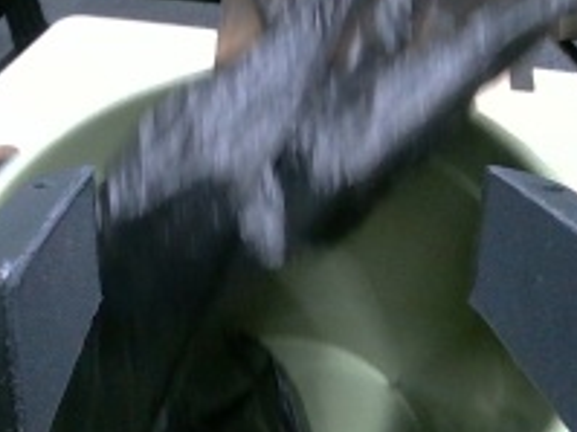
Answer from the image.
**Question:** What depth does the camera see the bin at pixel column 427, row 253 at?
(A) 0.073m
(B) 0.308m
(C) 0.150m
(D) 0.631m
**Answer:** (B) 0.308m

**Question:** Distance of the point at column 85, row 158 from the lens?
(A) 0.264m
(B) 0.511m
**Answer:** (A) 0.264m

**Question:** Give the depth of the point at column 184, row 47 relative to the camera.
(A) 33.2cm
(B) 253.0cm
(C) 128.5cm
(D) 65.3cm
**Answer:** (D) 65.3cm

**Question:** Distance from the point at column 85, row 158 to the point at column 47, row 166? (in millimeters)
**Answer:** 17mm

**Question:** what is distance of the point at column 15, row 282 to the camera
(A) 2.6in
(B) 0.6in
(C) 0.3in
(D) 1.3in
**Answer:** (A) 2.6in

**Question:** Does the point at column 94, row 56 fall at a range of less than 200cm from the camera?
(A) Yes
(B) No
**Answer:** (A) Yes

